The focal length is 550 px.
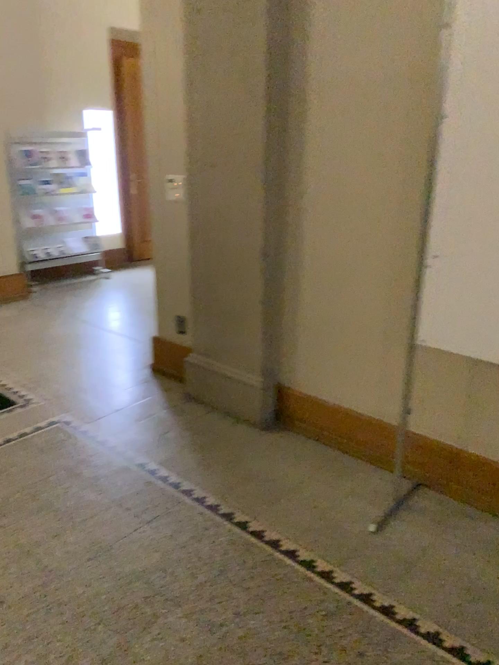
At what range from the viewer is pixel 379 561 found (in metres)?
2.01

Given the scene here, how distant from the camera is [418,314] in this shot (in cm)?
205

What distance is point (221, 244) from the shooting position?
287 cm

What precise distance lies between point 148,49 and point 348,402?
2.22m

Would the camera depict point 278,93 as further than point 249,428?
No

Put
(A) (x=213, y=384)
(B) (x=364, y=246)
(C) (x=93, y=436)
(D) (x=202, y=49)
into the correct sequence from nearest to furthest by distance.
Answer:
(B) (x=364, y=246)
(D) (x=202, y=49)
(C) (x=93, y=436)
(A) (x=213, y=384)

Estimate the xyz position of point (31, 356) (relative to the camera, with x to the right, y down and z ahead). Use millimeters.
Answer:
(-1543, 218, 3904)

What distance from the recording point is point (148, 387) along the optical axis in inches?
135

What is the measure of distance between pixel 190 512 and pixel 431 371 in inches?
46.4

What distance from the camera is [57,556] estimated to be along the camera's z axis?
2.03 m

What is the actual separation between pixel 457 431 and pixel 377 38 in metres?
1.63

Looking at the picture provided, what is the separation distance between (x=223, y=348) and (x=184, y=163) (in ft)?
3.34

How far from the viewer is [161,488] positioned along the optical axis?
2.43 m

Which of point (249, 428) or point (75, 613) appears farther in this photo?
point (249, 428)

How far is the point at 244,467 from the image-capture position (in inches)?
102

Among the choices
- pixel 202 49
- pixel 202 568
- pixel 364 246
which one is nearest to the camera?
pixel 202 568

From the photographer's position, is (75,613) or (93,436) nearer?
(75,613)

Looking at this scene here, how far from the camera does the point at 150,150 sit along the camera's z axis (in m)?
3.22

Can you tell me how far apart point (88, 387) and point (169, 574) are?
1712 millimetres

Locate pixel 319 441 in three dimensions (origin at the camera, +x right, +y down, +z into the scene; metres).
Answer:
(0.36, 0.59, 2.80)

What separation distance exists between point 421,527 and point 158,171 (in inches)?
90.8

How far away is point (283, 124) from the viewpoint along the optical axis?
8.32 feet

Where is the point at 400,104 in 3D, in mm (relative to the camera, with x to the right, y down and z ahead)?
(601, -877, 2176)
